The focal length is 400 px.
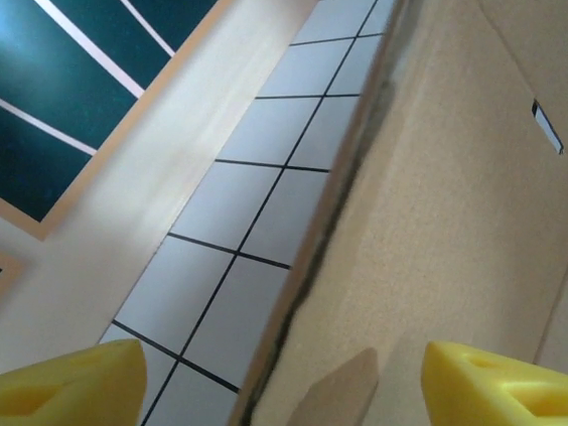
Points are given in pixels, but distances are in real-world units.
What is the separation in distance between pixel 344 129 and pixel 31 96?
0.876 feet

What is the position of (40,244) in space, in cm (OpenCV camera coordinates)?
(-19.6, 2.5, 31.5)

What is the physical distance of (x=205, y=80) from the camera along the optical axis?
16.80 inches

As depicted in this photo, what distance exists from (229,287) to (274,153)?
151 millimetres

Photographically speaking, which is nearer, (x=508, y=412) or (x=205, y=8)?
(x=508, y=412)

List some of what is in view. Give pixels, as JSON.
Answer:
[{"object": "paper box", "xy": [461, 194]}]

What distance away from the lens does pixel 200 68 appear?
16.49 inches

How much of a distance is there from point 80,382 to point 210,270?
11.45 inches

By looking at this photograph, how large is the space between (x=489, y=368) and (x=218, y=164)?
1.294 ft

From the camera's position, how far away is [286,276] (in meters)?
0.319

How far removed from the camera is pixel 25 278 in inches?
12.15

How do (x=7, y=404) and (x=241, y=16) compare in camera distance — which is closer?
(x=7, y=404)

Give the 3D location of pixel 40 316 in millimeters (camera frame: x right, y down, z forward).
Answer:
(-200, 86, 322)

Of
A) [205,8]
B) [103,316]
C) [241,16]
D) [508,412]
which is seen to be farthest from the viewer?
[241,16]

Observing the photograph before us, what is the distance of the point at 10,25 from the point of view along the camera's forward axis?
0.279m

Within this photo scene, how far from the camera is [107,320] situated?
37.1 cm

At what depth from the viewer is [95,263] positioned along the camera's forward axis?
0.354 metres

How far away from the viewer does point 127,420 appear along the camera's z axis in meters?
0.083
